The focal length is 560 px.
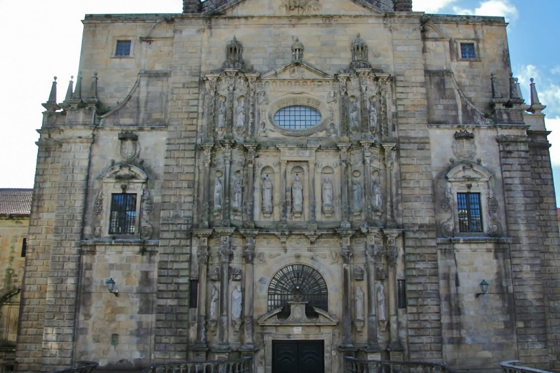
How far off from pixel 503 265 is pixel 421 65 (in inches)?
379

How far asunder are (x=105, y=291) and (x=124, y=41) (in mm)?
12201

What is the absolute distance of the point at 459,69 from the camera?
27.0 meters

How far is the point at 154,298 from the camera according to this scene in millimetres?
23684

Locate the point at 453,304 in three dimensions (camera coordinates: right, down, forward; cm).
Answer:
(721, 491, 2334)

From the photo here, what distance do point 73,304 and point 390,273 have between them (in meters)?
13.2

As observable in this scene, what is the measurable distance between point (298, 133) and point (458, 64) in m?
8.75

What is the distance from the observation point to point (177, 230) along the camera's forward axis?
24066 mm

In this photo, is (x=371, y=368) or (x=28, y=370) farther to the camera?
(x=28, y=370)

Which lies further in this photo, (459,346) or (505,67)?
(505,67)

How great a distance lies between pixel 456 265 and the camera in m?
23.7

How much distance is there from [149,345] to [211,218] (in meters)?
5.72

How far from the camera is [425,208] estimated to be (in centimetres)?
2406

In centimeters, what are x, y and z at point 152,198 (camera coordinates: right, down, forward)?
(-556, 52, 2473)

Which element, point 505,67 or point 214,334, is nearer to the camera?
point 214,334

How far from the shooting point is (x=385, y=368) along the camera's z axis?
20.1 m

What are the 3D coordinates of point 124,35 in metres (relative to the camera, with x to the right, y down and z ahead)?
(-7.66, -7.43, 27.78)

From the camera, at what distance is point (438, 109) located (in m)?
25.6

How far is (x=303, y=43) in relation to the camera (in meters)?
26.3

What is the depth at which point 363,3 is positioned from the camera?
26.4m

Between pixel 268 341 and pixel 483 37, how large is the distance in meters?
17.8
